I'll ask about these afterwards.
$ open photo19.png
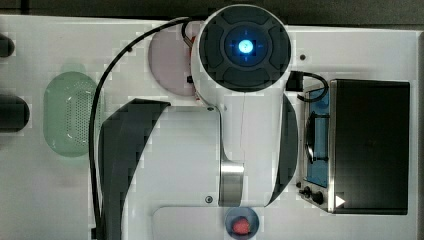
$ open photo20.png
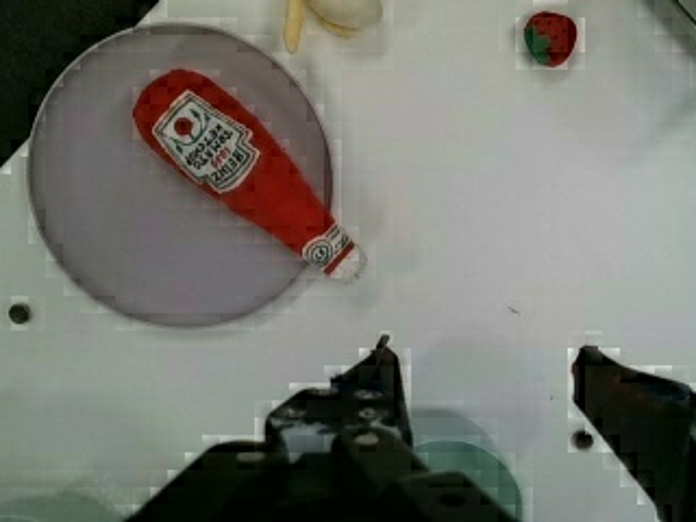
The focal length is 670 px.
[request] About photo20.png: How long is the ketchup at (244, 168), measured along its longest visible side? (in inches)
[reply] 7.9
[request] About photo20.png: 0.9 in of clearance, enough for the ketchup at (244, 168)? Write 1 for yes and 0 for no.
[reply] 0
